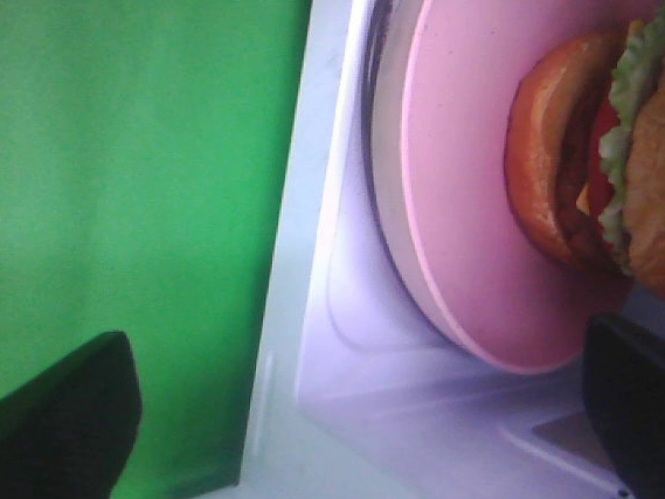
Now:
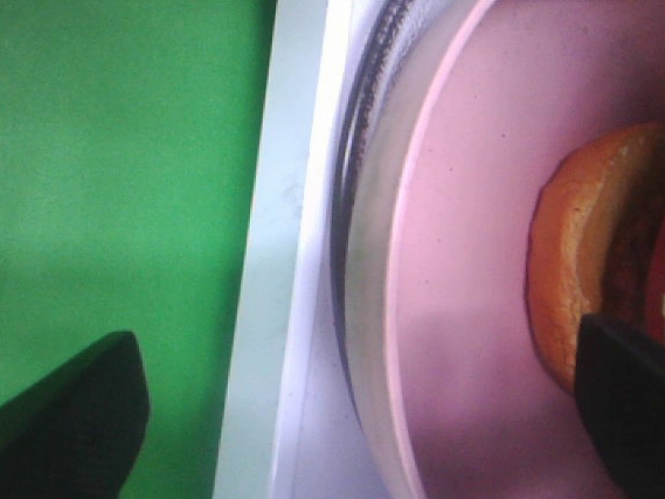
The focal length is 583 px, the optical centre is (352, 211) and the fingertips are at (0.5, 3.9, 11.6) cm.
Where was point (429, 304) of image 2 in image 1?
[433, 151]
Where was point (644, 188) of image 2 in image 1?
[600, 78]
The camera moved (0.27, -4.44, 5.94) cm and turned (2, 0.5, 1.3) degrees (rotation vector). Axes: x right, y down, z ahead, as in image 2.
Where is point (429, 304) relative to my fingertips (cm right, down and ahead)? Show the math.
Same point in image 1: (433, 151)
Lens distortion: small
Corrected for the turn = (433, 151) rotated by (-2, -0.5, -1.3) degrees = (426, 170)
Disparity in y = 170 - 304 = -134 px
Pixels from centre = 170 - 211 = -41 px
Depth = (focal length * move down - pixels from centre * move ahead) / disparity = (583 * (-4.44) - (-41) * 5.94) / (-134) = (-2588.52 - (-243.54)) / (-134) = -2344.98 / (-134) = 17.5 cm
Right of the camera = (x - centre x) * depth / focal length = (429 - 352) * 17.5 / 583 = 2.3 cm
Down from the camera = (y - centre y) * depth / focal length = (304 - 211) * 17.5 / 583 = 2.8 cm
From the fingertips = (right, down, depth) - fingertips = (2.3, 2.8, 17.5) - (0.5, 3.9, 11.6) = (1.8, -1.1, 5.9) cm
Would closing now pinch that exact spot? no
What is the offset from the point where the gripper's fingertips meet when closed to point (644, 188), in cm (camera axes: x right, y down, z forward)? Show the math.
Same point in image 1: (600, 78)
Lens distortion: small
Corrected for the turn = (600, 78) rotated by (-2, -0.5, -1.3) degrees = (589, 94)
Disparity in y = 94 - 188 = -94 px
Pixels from centre = 94 - 211 = -117 px
Depth = (focal length * move down - pixels from centre * move ahead) / disparity = (583 * (-4.44) - (-117) * 5.94) / (-94) = (-2588.52 - (-694.98)) / (-94) = -1893.54 / (-94) = 20.1 cm
Right of the camera = (x - centre x) * depth / focal length = (644 - 352) * 20.1 / 583 = 10.1 cm
Down from the camera = (y - centre y) * depth / focal length = (188 - 211) * 20.1 / 583 = -0.8 cm
From the fingertips = (right, down, depth) - fingertips = (10.1, -0.8, 20.1) - (0.5, 3.9, 11.6) = (9.6, -4.7, 8.5) cm
Would closing now pinch that exact spot? no
